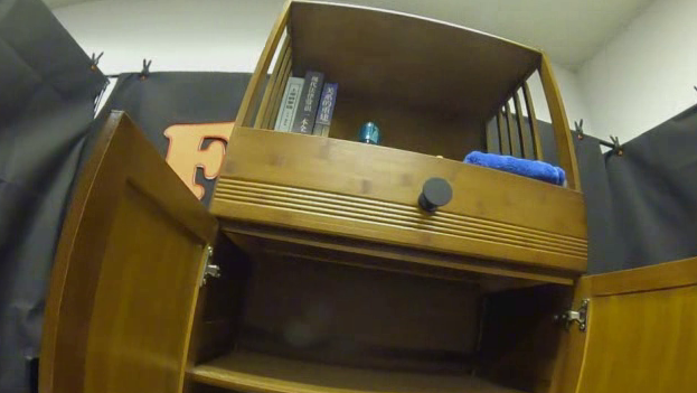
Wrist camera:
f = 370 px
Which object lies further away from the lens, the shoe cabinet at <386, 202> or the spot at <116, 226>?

The shoe cabinet at <386, 202> is the more distant one.

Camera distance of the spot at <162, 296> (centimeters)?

The camera is 28.4 centimeters from the spot at <162, 296>.

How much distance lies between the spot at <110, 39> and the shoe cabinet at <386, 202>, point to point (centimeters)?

213.8 centimeters

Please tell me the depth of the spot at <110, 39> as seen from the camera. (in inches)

About 62.9 inches from the camera.

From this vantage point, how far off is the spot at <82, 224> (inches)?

Around 5.9 inches.

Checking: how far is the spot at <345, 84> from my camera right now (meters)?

Approximately 0.935 meters.

